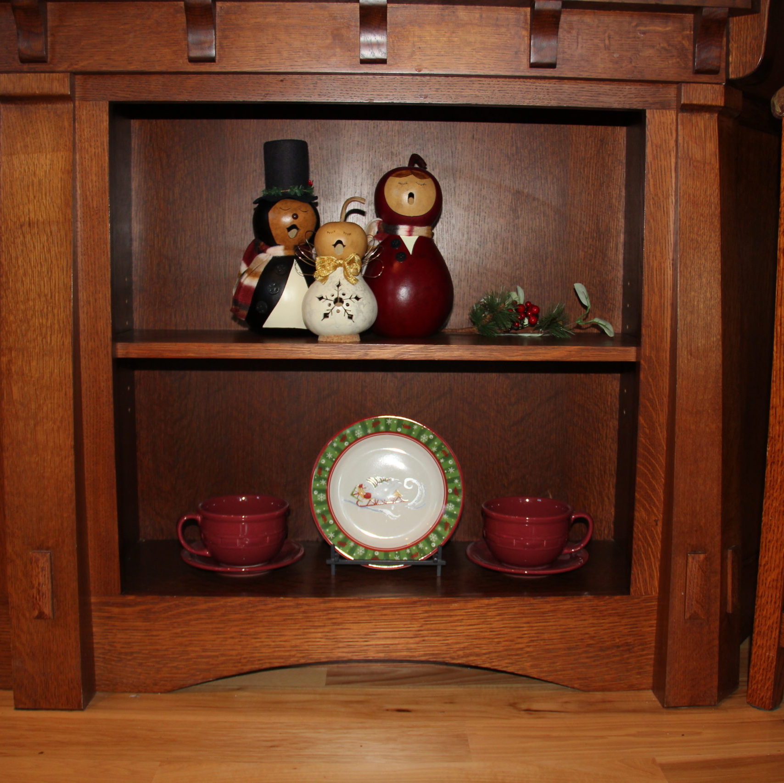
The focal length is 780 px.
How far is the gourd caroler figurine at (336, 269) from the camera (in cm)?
115.1
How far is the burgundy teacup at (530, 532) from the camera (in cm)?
118.2
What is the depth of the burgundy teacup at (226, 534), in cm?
118.3
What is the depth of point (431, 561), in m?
1.21
